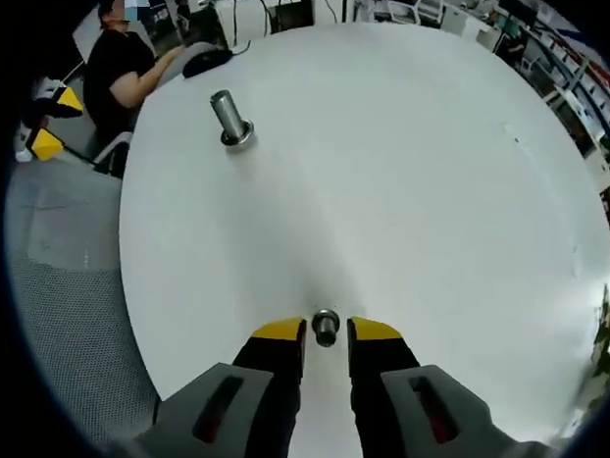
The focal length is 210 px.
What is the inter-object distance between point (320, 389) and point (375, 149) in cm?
22.1

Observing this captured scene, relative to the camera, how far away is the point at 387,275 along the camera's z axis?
14.9 cm

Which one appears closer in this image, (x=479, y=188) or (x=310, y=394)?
(x=310, y=394)

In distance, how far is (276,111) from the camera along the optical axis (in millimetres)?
217

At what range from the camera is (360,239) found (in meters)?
0.160

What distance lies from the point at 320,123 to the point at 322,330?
7.77 inches

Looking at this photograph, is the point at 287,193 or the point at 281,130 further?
the point at 281,130

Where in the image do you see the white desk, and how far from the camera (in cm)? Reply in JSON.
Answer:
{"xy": [401, 170], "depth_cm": 17.6}

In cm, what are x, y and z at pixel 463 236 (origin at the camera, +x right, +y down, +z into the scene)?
(14.4, 0.8, 14.9)

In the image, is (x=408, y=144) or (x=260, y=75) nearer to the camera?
(x=408, y=144)

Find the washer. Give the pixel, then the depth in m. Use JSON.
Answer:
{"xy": [326, 326], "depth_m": 0.121}

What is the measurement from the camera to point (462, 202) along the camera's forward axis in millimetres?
159

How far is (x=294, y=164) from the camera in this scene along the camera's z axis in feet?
0.620

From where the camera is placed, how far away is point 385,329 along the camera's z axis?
0.087 metres

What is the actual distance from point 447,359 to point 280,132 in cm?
27.3

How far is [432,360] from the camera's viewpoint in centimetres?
12.1

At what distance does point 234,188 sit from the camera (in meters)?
0.188

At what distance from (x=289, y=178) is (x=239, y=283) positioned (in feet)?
0.333

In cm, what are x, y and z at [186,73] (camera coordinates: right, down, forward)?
(-25.3, -32.1, 28.5)

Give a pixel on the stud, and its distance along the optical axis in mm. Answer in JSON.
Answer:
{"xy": [226, 117], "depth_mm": 159}
